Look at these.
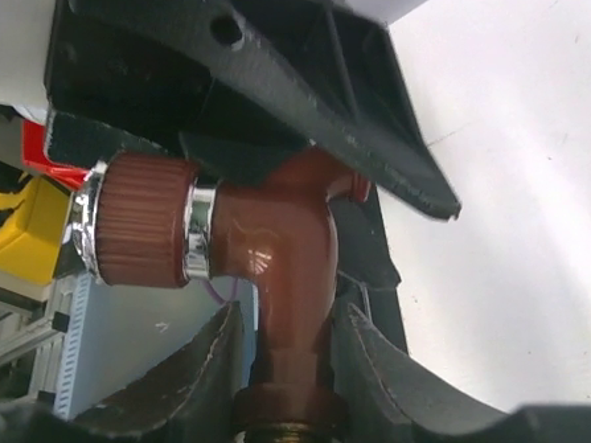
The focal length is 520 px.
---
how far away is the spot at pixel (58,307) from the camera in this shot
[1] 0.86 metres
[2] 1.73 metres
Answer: 1
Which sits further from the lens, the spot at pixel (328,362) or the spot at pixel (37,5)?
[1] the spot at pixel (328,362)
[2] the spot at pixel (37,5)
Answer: 2
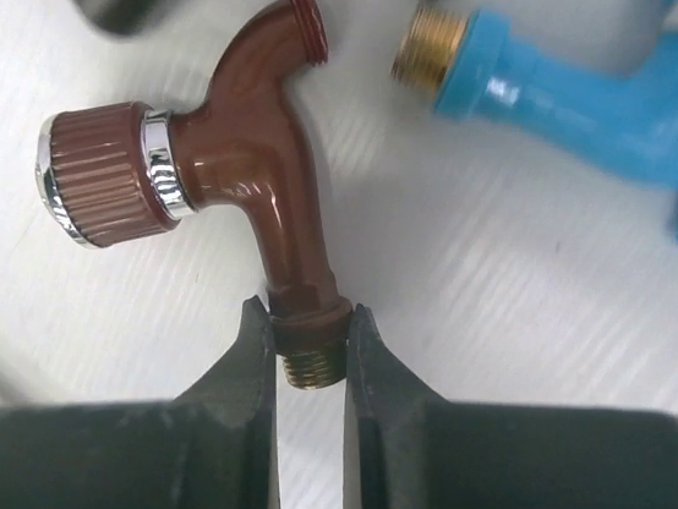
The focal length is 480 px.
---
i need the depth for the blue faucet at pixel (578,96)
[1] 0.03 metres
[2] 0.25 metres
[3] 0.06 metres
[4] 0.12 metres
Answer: 4
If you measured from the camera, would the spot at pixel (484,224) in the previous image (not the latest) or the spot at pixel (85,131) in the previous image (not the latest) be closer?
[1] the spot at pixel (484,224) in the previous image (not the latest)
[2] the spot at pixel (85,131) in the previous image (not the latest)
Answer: 2
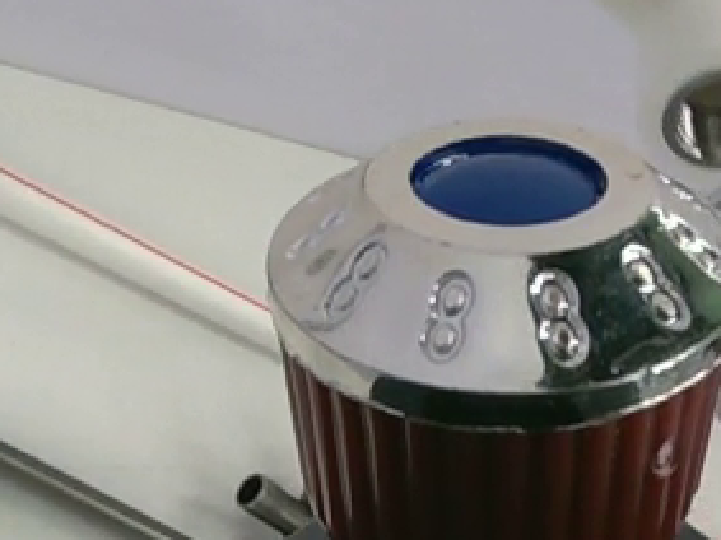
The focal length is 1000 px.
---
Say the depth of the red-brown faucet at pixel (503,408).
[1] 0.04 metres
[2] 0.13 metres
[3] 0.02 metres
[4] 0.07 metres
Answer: 4
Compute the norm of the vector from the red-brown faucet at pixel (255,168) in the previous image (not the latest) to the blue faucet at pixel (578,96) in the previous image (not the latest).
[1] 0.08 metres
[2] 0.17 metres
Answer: 1
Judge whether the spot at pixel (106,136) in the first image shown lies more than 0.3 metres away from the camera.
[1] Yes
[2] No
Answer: 2
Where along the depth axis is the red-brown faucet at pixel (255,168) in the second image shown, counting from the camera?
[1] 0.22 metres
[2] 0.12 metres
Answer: 2
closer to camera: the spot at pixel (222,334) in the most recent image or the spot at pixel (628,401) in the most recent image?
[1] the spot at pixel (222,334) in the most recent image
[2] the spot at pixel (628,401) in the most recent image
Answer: 2
